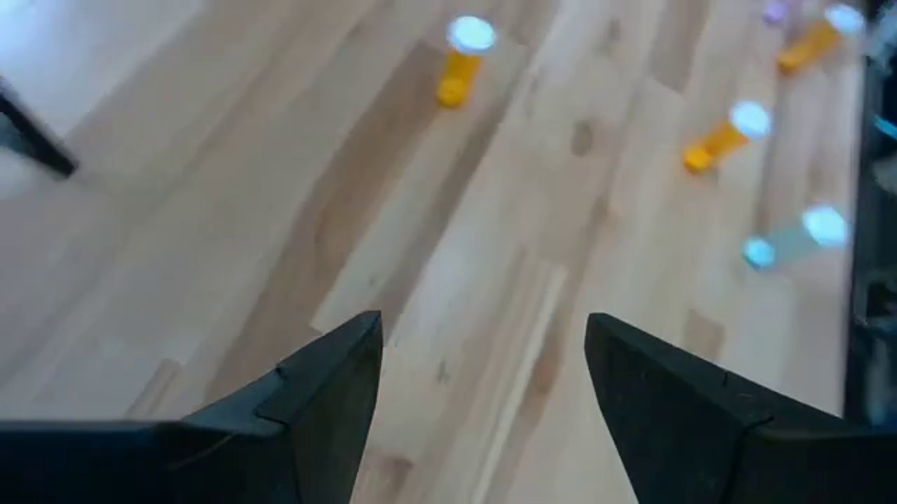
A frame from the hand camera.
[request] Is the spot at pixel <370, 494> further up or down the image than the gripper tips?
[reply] In the image, the spot at pixel <370, 494> appears further down.
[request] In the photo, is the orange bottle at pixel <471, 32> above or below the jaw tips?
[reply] In the photo, the orange bottle at pixel <471, 32> is above the jaw tips.
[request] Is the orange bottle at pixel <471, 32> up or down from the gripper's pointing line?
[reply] The gripper should go up.
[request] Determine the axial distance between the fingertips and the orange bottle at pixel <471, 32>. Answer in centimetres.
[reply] About 21.4 centimetres along the axis.
